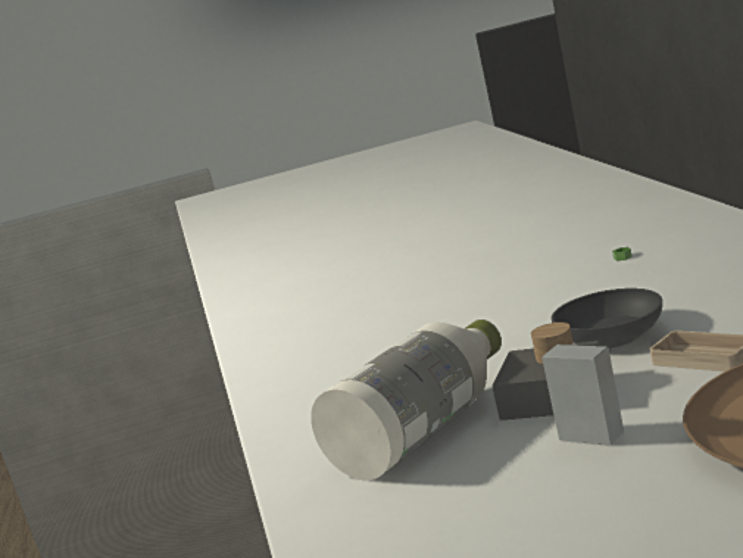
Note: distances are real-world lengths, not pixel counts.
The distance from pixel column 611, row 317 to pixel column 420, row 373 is 23.0 cm.
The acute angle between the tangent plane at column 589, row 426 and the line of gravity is 0 degrees.
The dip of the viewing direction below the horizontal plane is 15 degrees.
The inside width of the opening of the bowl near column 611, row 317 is 8.5 cm.
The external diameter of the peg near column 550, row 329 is 2.9 cm.
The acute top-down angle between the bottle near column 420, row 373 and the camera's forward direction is 43 degrees.
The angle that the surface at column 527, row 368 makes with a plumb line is 90 degrees.
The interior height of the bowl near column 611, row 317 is 1.9 cm.
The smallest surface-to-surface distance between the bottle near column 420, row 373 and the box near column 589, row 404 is 7.7 cm.
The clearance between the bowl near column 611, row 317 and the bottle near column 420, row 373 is 5.1 cm.
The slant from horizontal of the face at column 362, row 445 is 90 degrees.
